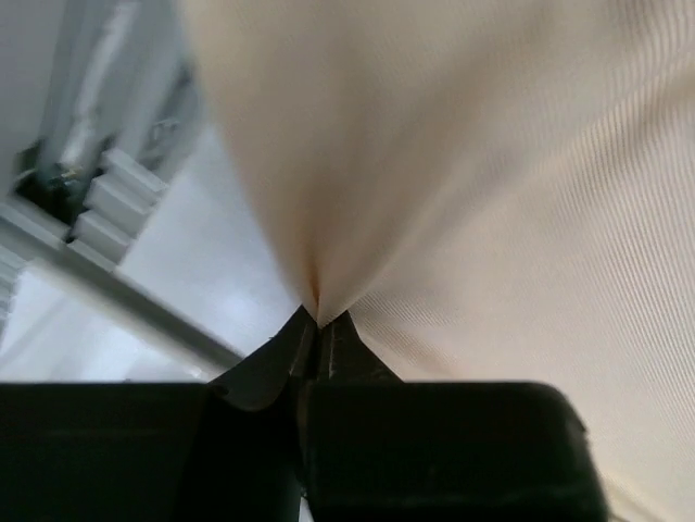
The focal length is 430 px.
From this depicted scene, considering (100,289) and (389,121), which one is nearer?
(389,121)

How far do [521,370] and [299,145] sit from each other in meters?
0.114

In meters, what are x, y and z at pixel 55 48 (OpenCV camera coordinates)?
(-0.116, -0.088, 0.172)

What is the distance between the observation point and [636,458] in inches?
7.01

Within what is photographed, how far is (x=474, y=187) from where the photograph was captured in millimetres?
112

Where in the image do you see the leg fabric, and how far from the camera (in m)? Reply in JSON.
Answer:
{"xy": [467, 163], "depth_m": 0.108}

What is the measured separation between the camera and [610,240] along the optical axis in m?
0.113

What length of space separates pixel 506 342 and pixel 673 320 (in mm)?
48

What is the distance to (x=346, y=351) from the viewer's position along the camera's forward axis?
0.321 feet

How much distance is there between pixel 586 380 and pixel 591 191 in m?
0.081

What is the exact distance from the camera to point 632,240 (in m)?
0.111

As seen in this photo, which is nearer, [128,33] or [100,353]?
[128,33]

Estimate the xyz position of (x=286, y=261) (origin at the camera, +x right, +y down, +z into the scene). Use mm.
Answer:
(-19, -1, 150)

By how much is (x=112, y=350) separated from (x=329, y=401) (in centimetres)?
24.5

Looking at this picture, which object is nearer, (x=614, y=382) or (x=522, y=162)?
(x=522, y=162)

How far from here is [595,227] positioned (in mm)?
111

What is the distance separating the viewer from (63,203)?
0.766 ft

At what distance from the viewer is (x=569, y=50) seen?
86 mm
